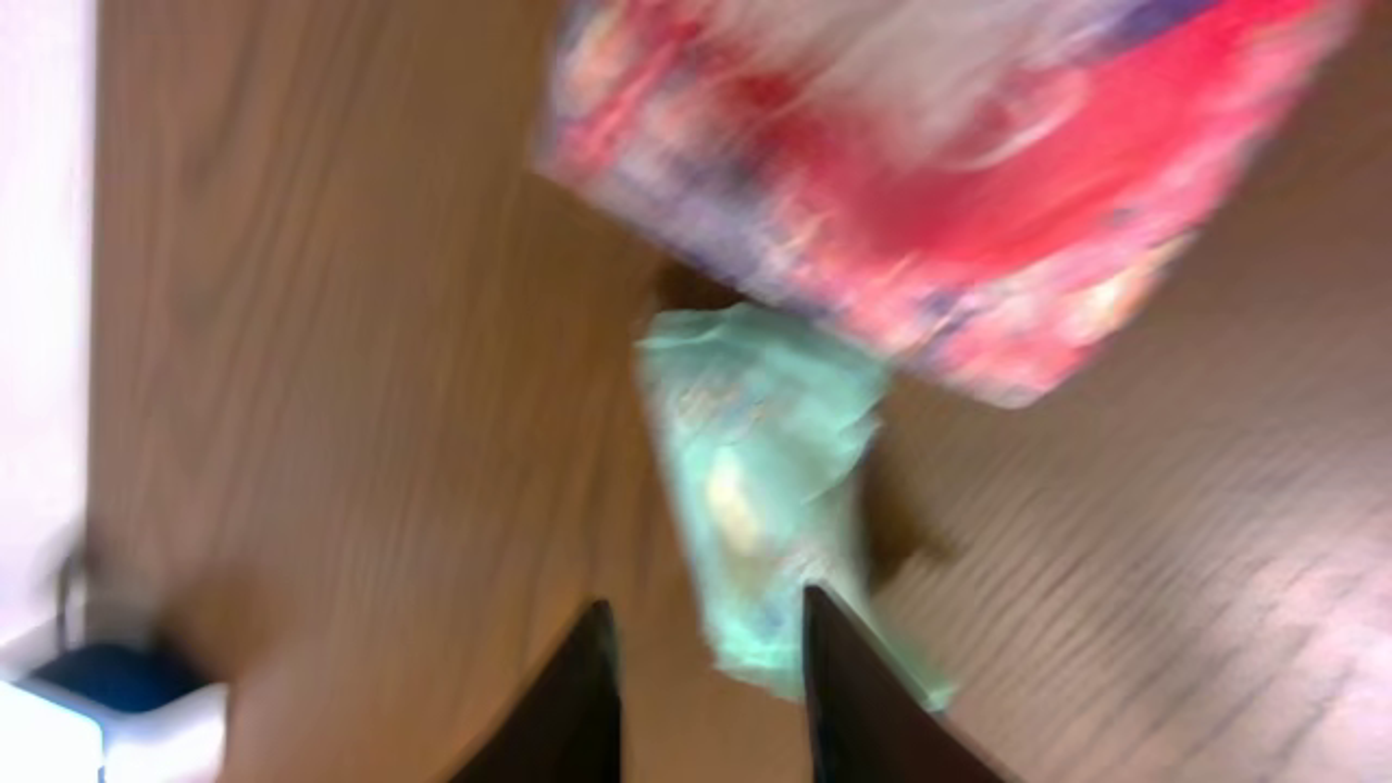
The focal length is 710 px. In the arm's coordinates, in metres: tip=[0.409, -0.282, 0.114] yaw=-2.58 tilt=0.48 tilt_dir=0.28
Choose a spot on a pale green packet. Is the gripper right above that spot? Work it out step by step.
Pale green packet: pixel (762, 390)
Going straight down, the gripper lands at: (850, 440)
Error right in the picture ≈ -0.024 m
Error up in the picture ≈ 0.009 m
Picture right, in the arm's axes = (cos(yaw), sin(yaw)) = (cos(-2.58), sin(-2.58)) = (-0.846, -0.533)
Picture up, in the arm's axes = (-sin(yaw), cos(yaw)) = (0.533, -0.846)
Move = error right × picture right + error up × picture up = -0.024 × (-0.846, -0.533) + 0.009 × (0.533, -0.846) = (0.025, 0.005) m
Goal = tip + move = (0.409, -0.282) + (0.025, 0.005) = (0.434, -0.277) m
Length of the move = √(0.025² + 0.005²) = 0.025 m
Lined up (within 0.02 m)? 0.025 ≥ 0.02, so no
